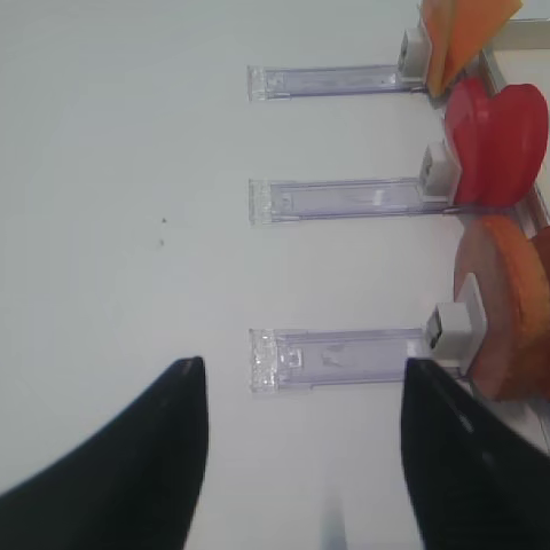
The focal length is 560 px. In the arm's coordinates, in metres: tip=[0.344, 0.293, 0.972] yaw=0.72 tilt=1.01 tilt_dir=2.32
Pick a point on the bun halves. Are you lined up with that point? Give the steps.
Bun halves: at (547, 315)
Going straight down, the gripper lands at: (321, 545)
Offset right in the image ≈ 0.104 m
Offset up in the image ≈ 0.075 m
Image right, in the arm's axes = (cos(yaw), sin(yaw)) = (cos(0.72), sin(0.72)) = (0.752, 0.659)
Image up, in the arm's axes = (-sin(yaw), cos(yaw)) = (-0.659, 0.752)
Move = offset right * image right + offset up * image up = 0.104 * (0.752, 0.659) + 0.075 * (-0.659, 0.752) = (0.029, 0.125) m
Goal = tip + move = (0.344, 0.293) + (0.029, 0.125) = (0.373, 0.418) m
Length of the move = sqrt(0.029^2 + 0.125^2) = 0.128 m
Lined up (within 0.02 m)? 0.128 >= 0.02, so no
